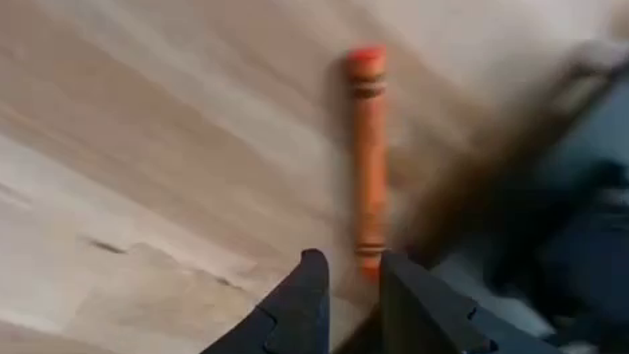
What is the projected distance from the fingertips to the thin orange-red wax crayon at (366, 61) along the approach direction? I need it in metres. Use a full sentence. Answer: Counting only the direction the gripper points, the thin orange-red wax crayon is ahead of the jaw tips by 0.03 metres.
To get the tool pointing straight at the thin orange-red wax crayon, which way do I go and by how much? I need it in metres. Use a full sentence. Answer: The gripper is lined up with the thin orange-red wax crayon once it moves 0.00 metres right and 0.05 metres up.
